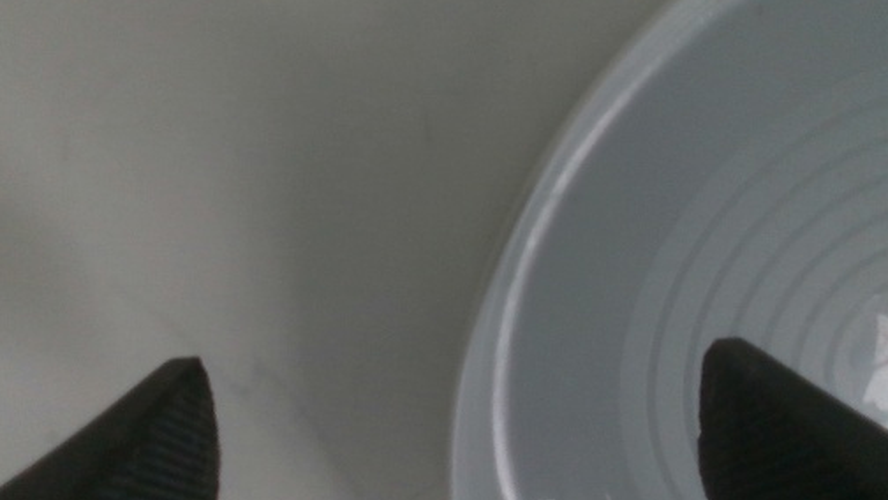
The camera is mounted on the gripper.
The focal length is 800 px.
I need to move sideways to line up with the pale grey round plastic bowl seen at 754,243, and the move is 5.3 centimetres right.
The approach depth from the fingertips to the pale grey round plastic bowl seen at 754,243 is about 3.2 centimetres.
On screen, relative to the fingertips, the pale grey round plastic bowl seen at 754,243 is higher.
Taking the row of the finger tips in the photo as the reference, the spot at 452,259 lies above it.
